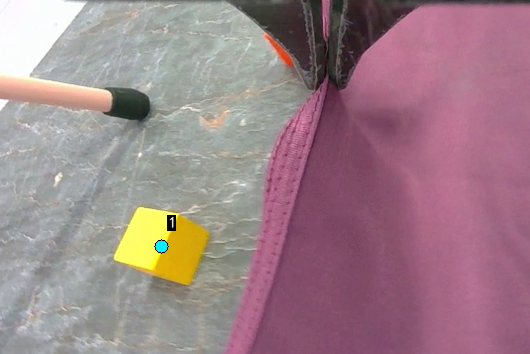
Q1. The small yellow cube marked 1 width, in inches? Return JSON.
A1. {"result_in": 1.4}

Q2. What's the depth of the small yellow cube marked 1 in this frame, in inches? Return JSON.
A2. {"result_in": 7.1}

